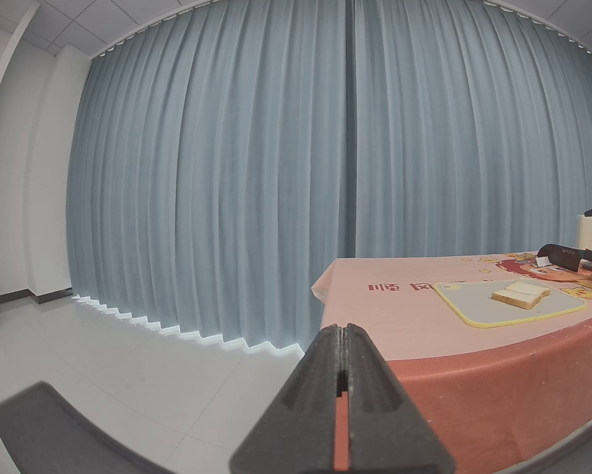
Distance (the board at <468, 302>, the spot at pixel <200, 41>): 229.8 centimetres
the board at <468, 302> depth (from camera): 29.5 centimetres
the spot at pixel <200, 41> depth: 134.8 centimetres
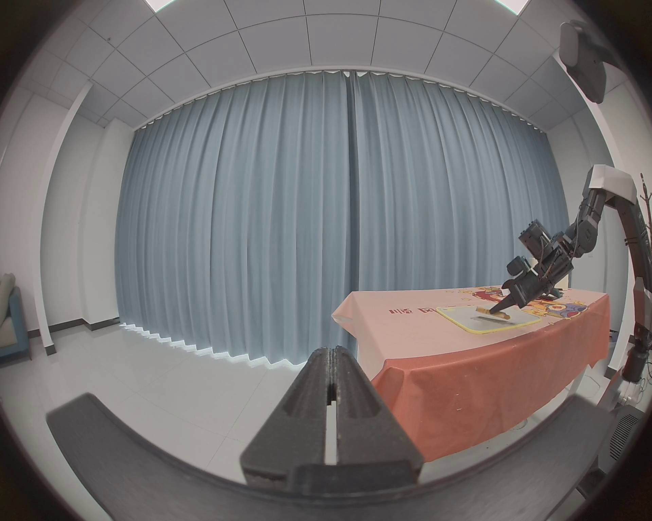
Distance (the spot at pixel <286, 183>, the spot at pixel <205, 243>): 86.8 centimetres
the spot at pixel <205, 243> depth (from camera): 135.6 centimetres
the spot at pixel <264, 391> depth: 99.4 centimetres
